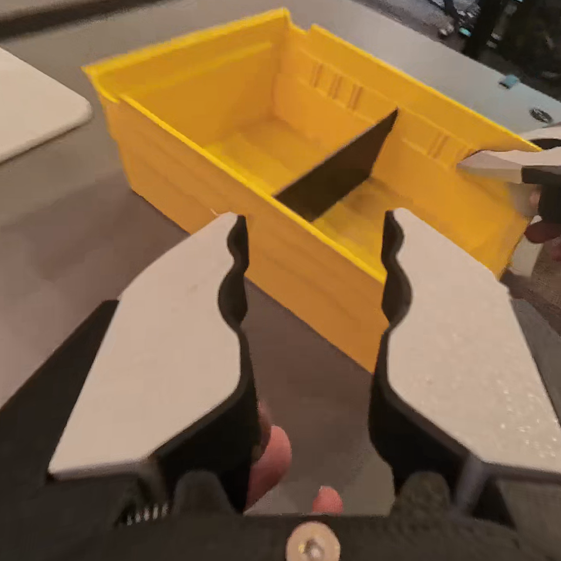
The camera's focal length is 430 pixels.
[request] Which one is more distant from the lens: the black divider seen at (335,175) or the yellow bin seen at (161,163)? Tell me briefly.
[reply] The black divider is further.
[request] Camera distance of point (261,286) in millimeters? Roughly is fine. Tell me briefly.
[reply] It's 322 millimeters away.
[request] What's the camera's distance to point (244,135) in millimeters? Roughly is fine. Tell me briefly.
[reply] 428 millimeters or so.
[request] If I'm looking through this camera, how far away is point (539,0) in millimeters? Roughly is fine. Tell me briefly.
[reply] It's roughly 2124 millimeters from the lens.
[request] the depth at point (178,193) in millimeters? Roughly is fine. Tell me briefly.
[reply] I'd estimate 308 millimeters.
